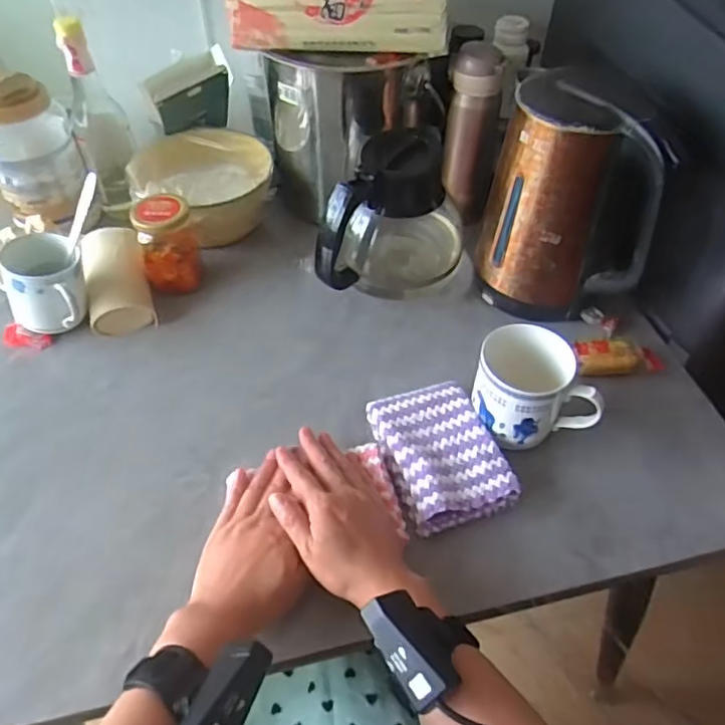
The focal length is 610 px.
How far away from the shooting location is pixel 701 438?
59.4cm

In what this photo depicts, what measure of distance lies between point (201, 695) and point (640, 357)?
1.682 ft

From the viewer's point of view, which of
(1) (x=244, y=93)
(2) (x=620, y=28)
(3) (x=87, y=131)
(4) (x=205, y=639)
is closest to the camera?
(4) (x=205, y=639)

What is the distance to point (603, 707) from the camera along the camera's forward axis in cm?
98.2

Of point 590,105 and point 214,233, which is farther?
point 214,233

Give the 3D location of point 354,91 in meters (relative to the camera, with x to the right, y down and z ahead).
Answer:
(-0.009, -0.309, 0.695)

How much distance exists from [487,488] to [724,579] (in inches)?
32.96

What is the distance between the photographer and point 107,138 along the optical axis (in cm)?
76.6

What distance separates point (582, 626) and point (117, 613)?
811 millimetres

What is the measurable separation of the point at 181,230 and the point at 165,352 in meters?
0.142

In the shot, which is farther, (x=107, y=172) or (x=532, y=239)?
(x=107, y=172)

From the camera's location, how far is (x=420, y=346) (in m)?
0.688

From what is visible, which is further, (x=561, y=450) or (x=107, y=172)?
(x=107, y=172)

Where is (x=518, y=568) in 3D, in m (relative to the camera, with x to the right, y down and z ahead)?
(0.133, 0.176, 0.521)

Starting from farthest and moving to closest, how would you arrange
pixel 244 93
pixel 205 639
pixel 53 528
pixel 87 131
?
pixel 244 93
pixel 87 131
pixel 53 528
pixel 205 639

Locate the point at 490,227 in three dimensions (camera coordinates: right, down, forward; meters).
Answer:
(0.139, -0.147, 0.663)

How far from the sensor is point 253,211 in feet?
2.534

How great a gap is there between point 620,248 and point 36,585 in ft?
2.036

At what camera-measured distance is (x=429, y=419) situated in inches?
23.13

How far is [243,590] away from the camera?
458 millimetres

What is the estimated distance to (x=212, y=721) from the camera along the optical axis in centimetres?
35.4

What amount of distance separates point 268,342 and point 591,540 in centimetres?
38.3

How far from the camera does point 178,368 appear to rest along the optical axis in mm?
664
